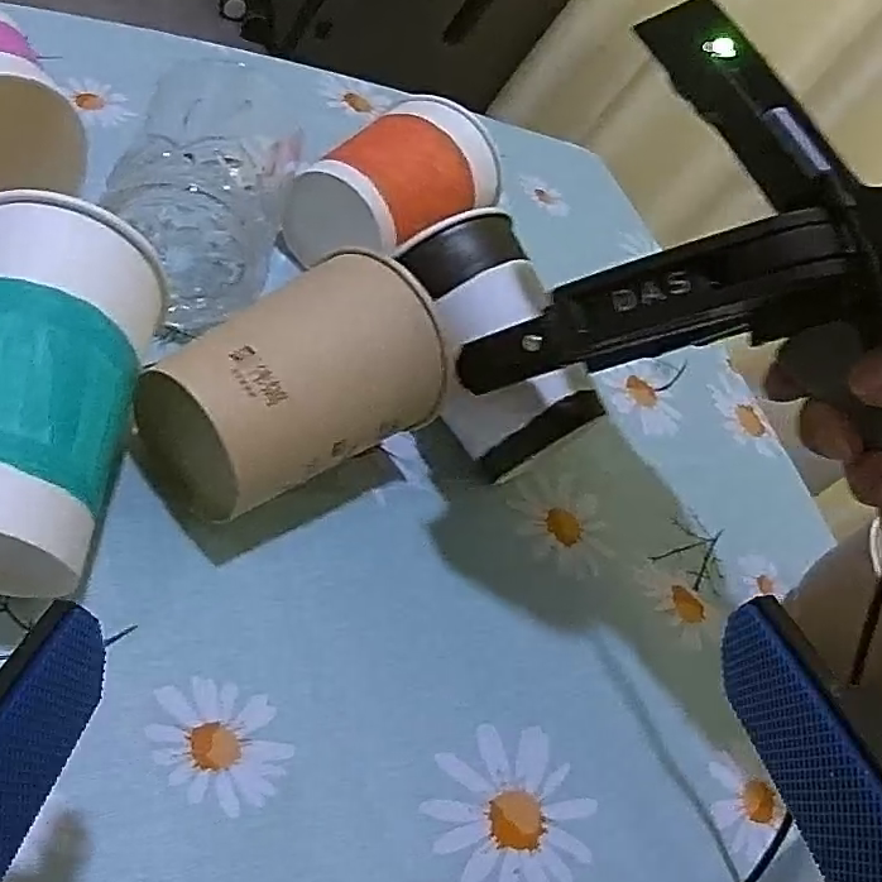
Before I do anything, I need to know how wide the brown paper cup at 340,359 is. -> 5.4 centimeters
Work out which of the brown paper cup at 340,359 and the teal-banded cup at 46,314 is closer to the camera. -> The teal-banded cup
